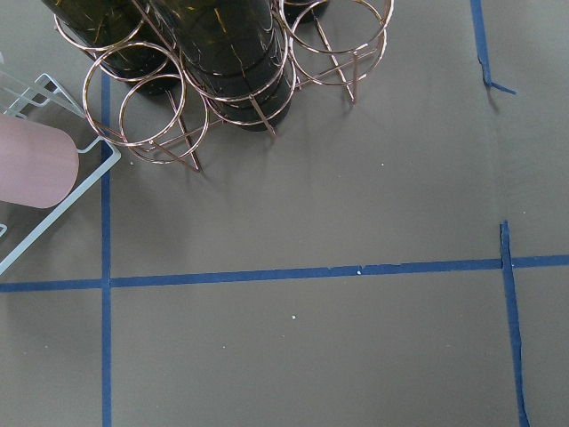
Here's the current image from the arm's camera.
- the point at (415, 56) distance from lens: 0.42 m.
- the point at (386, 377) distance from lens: 0.39 m.
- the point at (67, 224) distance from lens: 0.45 m.
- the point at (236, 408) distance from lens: 0.41 m.
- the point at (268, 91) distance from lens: 0.35 m.
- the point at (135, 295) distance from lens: 0.43 m.
